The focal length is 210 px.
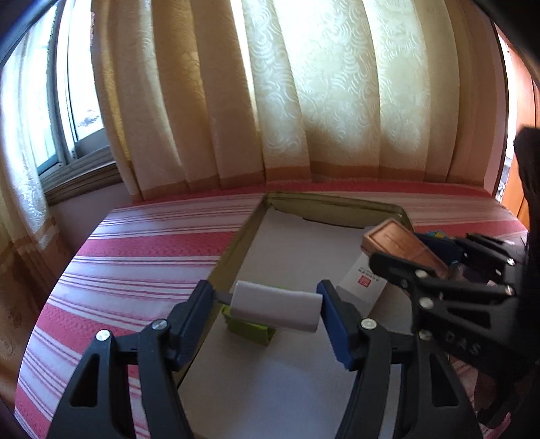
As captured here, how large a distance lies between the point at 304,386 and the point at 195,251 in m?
0.215

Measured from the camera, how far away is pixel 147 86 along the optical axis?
10.10 inches

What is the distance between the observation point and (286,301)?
10.0 centimetres

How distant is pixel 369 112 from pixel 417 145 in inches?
6.26

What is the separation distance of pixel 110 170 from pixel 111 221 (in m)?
0.150

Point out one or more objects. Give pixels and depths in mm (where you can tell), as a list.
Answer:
- copper tin (398,245): 132 mm
- shallow gold-rimmed tin tray (236,236): 209 mm
- green toy brick (248,328)
- white charger block (278,306): 99 mm

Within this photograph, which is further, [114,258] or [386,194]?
[386,194]

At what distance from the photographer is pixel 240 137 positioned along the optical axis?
13.69 inches

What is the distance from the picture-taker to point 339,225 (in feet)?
0.928

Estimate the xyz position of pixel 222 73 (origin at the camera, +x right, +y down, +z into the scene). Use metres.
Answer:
(-0.069, -0.260, 0.264)

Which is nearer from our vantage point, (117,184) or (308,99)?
(308,99)

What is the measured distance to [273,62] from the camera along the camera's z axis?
249 millimetres

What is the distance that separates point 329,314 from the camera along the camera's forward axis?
0.297ft

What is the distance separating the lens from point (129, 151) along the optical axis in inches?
13.75

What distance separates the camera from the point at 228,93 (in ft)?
0.947

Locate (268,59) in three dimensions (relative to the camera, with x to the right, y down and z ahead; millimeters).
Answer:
(7, -273, 245)

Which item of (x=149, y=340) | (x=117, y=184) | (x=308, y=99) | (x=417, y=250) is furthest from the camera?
(x=117, y=184)

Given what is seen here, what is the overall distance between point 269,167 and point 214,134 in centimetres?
12.4
